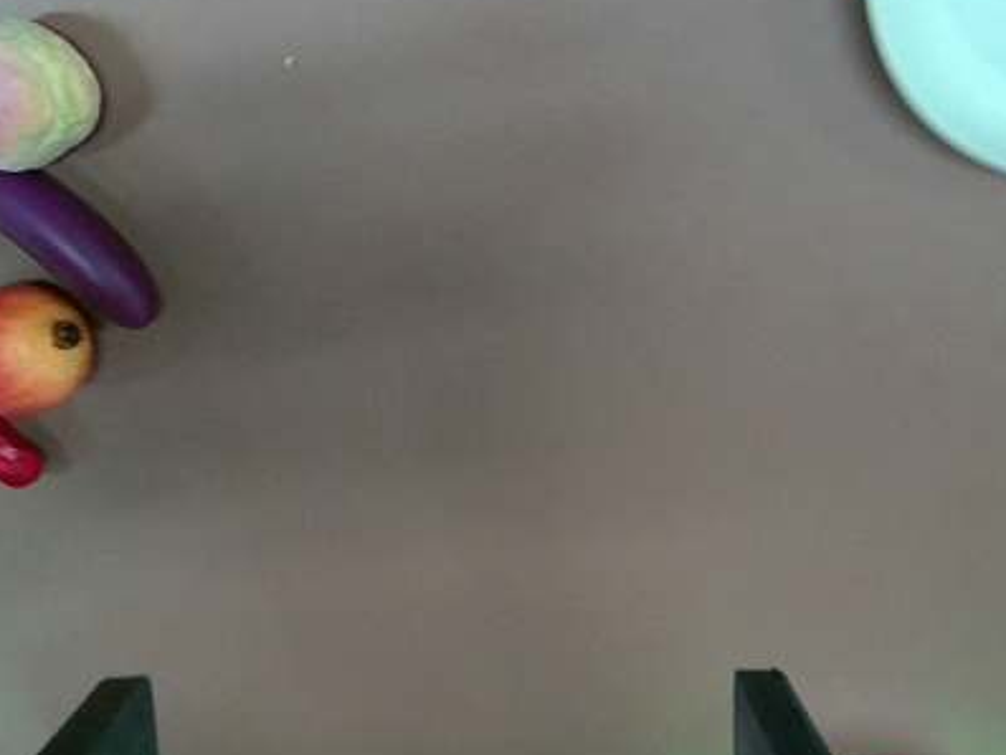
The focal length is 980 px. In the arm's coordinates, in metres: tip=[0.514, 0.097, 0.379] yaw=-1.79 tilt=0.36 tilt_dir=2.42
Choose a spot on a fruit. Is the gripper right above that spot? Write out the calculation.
Fruit: at (11, 92)
Spot straight below the gripper: (614, 138)
Offset right in the image ≈ -0.297 m
Offset up in the image ≈ 0.029 m
Image right, in the arm's axes = (cos(yaw), sin(yaw)) = (cos(-1.79), sin(-1.79)) = (-0.217, -0.976)
Image up, in the arm's axes = (-sin(yaw), cos(yaw)) = (0.976, -0.217)
Move = offset right · image right + offset up · image up = -0.297 · (-0.217, -0.976) + 0.029 · (0.976, -0.217) = (0.093, 0.284) m
Target = tip + move = (0.514, 0.097) + (0.093, 0.284) = (0.607, 0.381) m
Distance to move = √(0.093² + 0.284²) = 0.299 m
Lined up (within 0.02 m)? 0.299 ≥ 0.02, so no
